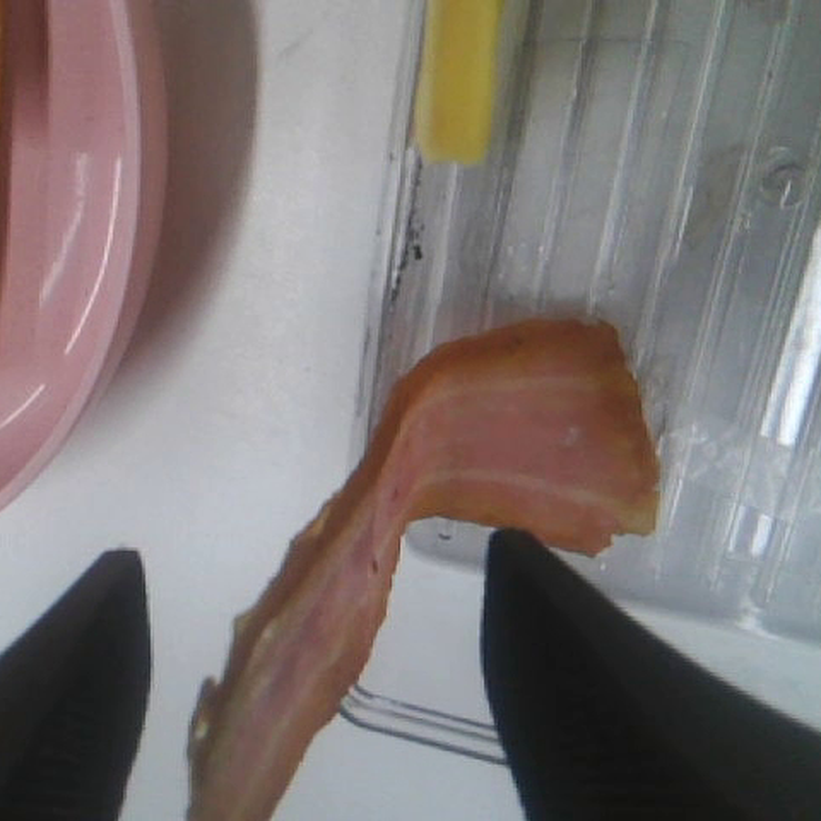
From the lens, the bacon strip @ (505, 462) is about 17.3 cm away.
From the end effector fingertips to the cheese @ (459, 76) it is 7.2 cm.
The horizontal offset in the image from the tool tip to the bacon strip @ (505, 462) is 4.2 cm right.
